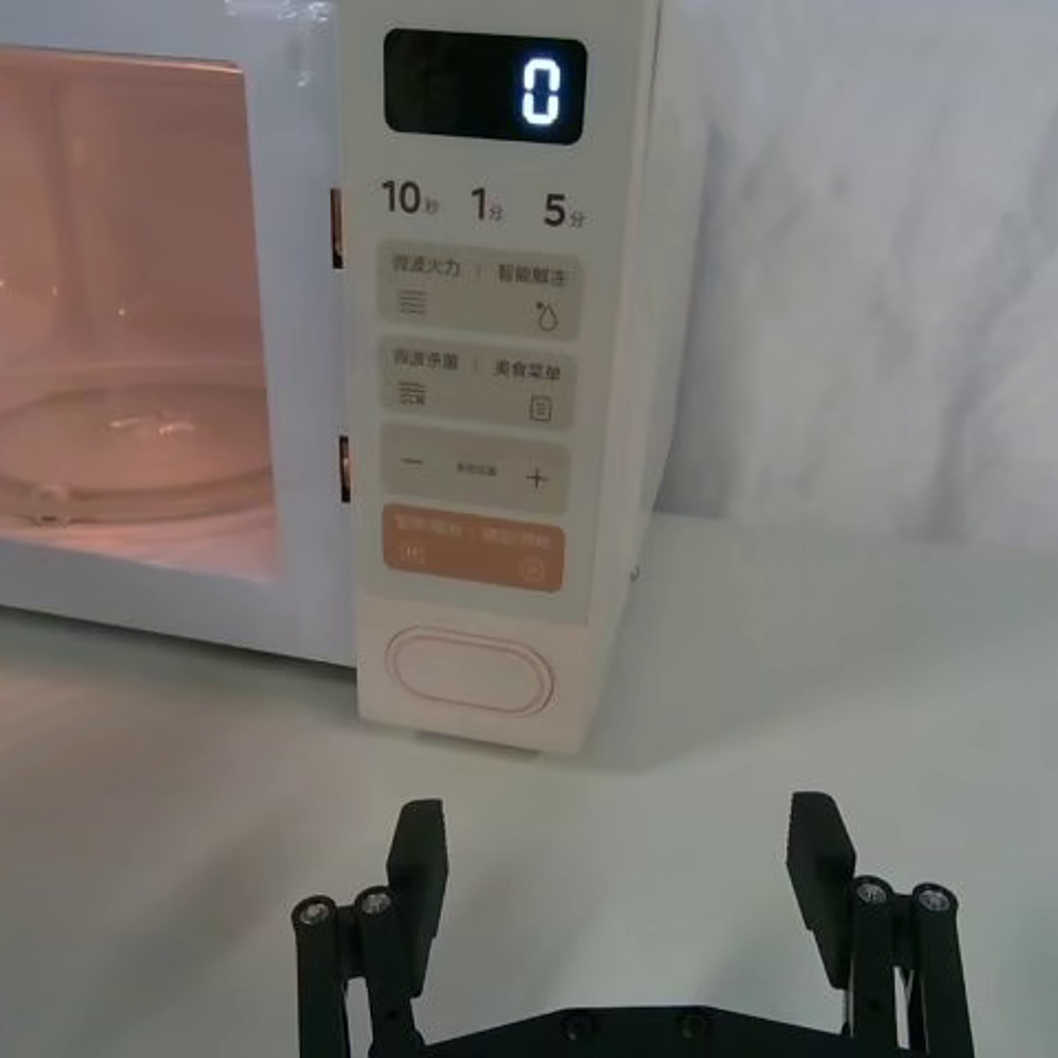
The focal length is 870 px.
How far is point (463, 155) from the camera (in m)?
0.225
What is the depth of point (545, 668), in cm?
28.6
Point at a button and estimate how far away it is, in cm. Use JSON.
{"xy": [466, 675], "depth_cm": 29.3}
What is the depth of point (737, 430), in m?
0.599
